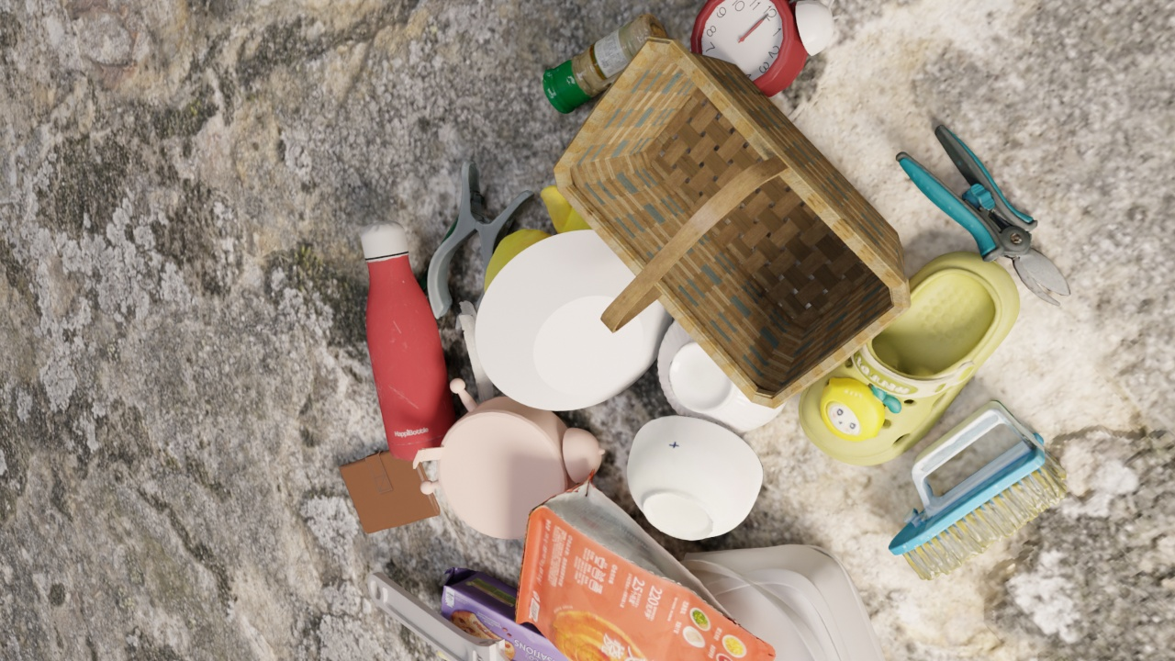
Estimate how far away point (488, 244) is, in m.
0.81
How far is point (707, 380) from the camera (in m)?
0.67
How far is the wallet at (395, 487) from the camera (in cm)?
94.7
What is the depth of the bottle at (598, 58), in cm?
72.0
